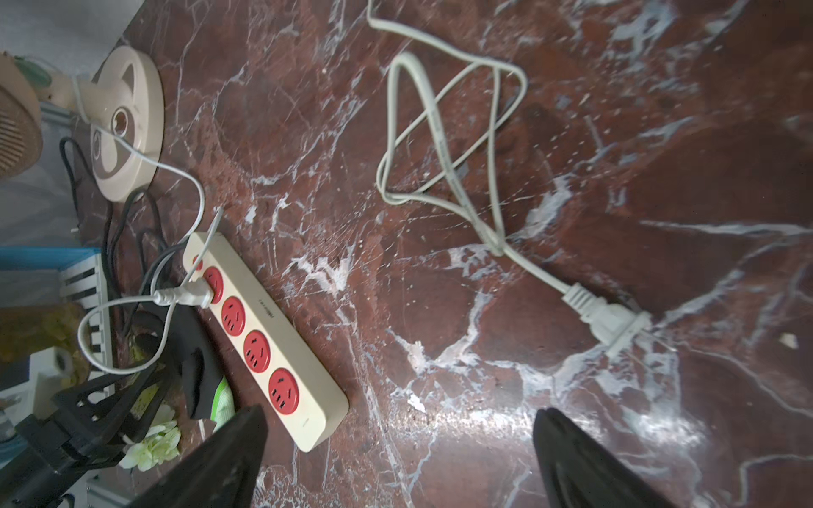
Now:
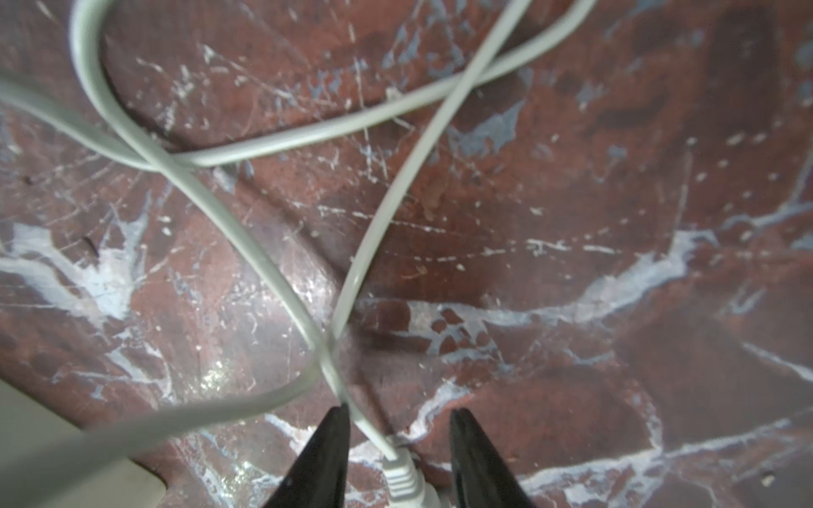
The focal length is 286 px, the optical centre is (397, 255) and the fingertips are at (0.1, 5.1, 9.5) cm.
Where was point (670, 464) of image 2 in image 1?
[669, 335]
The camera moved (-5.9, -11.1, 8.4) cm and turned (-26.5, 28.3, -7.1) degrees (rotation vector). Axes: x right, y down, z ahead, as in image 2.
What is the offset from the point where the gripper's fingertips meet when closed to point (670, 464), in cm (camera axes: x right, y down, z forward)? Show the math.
Same point in image 1: (669, 335)
Lens distortion: small
Without the rotation = (669, 335) rotated by (26.5, -28.3, 7.1) degrees = (469, 212)
Shift in y = 212 - 464 = -252 px
Pixels from centre = 212 - 255 = -43 px
Depth = (focal length × move down - pixels from centre × move ahead) / shift = (286 × (-11.1) - (-43) × 8.4) / (-252) = (-3174.6 - (-361.2)) / (-252) = -2813.4 / (-252) = 11.2 cm
Right of the camera ≈ 10.7 cm
Down from the camera ≈ 7.6 cm
From the fingertips = (right, down, depth) - fingertips = (10.7, 7.6, 11.2) - (0.1, 5.1, 9.5) = (10.6, 2.5, 1.7) cm
Between the fingers? no
